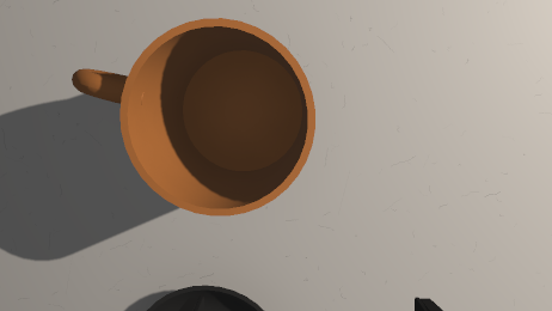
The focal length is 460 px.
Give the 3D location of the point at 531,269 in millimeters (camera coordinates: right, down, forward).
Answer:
(159, 71, 286)

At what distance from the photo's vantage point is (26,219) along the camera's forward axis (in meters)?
0.292

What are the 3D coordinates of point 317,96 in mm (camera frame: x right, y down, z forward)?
(24, -35, 276)

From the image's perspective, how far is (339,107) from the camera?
27.7 centimetres

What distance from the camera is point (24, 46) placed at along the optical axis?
27.8cm

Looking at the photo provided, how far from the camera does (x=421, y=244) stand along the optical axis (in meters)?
0.286

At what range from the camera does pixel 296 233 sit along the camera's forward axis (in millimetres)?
287

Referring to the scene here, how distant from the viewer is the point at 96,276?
0.295 metres

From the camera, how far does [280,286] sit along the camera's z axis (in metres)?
0.292

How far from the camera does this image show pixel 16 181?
0.289 m

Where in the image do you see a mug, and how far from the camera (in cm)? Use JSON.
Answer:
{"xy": [213, 115], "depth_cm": 27.6}
